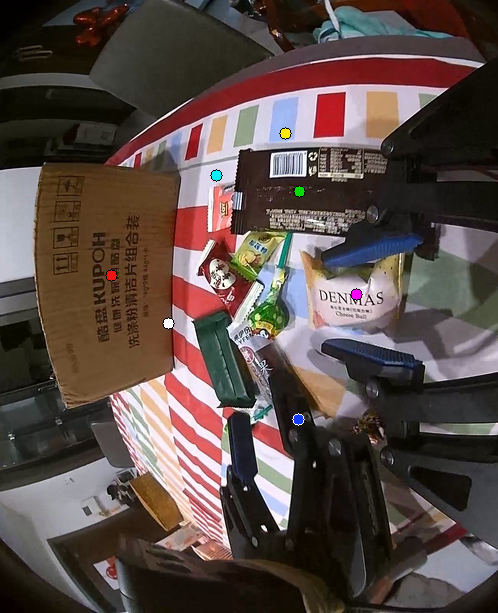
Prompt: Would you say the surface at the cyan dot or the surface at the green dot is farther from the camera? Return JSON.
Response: {"result": "surface at the cyan dot"}

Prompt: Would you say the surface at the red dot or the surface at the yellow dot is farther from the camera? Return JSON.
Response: {"result": "surface at the red dot"}

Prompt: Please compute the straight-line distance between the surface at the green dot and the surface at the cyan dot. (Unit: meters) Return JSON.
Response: {"result_m": 0.101}

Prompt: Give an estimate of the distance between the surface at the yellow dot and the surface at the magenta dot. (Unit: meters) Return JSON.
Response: {"result_m": 0.126}

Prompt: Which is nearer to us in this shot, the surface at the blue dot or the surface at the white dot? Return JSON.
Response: {"result": "surface at the blue dot"}

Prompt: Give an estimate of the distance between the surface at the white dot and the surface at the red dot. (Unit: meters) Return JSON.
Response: {"result_m": 0.091}

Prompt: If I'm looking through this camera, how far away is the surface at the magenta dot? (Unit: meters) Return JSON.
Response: {"result_m": 0.103}

